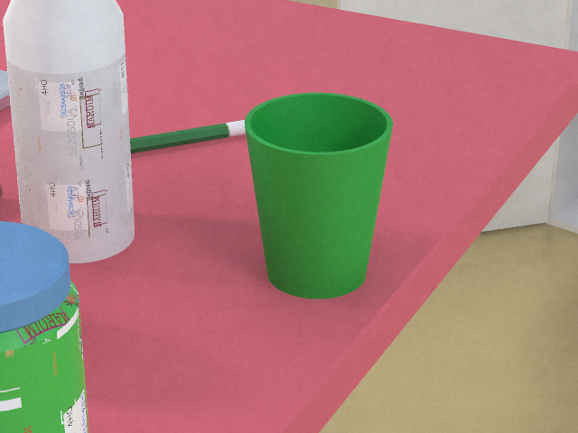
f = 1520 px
Now find how far the cup at 317,188 is from the surface at 73,308.
21.8 cm
Now find how far the surface at 405,371 is from the surface at 79,322.
130.1 cm
Now find how far the surface at 136,99 is from the surface at 368,154.
31.0 cm
Now find how far the surface at 522,304 is from the surface at 35,333.
149.3 cm
Is it the case that the cup at 317,188 lies farther from the camera than the surface at 73,308? True or false?
true
Given 90 cm, is the surface at 405,371 nearer the camera than that? True or false?
false
